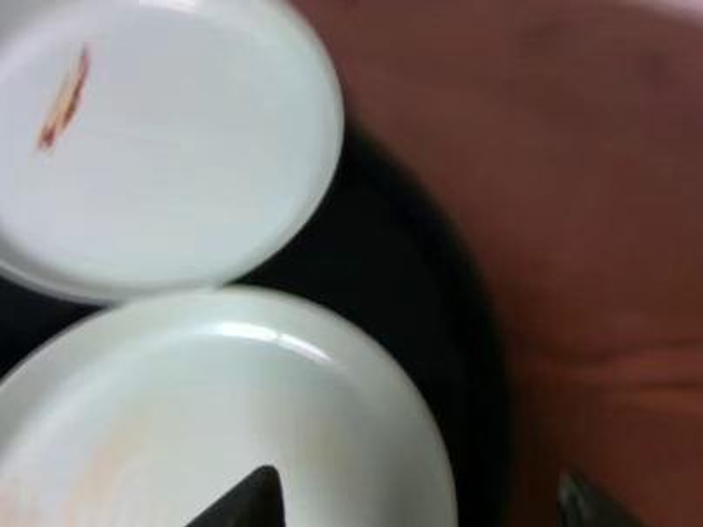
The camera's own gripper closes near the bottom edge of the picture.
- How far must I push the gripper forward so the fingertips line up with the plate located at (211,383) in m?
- 0.132 m
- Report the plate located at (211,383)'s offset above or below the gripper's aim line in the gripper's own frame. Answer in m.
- 0.056 m down
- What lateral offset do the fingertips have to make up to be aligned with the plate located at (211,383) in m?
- 0.086 m to the left
